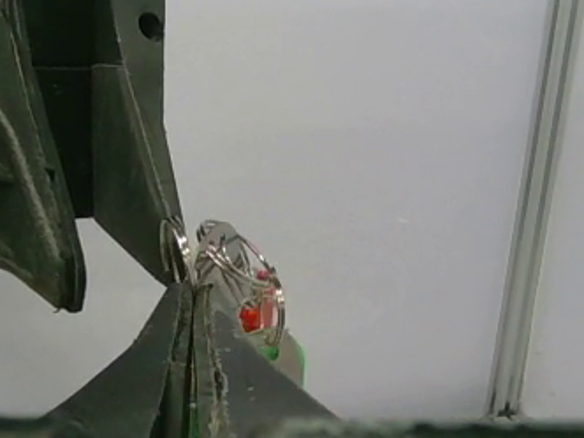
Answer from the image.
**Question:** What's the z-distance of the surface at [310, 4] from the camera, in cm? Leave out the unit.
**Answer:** 78.3

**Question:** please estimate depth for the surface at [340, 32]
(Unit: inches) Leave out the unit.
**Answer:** 31.8

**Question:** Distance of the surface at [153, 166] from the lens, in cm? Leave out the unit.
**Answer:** 17.1

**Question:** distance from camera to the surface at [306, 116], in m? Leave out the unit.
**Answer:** 0.819

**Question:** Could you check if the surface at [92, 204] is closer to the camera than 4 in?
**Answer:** no

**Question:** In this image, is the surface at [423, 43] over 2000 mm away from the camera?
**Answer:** no

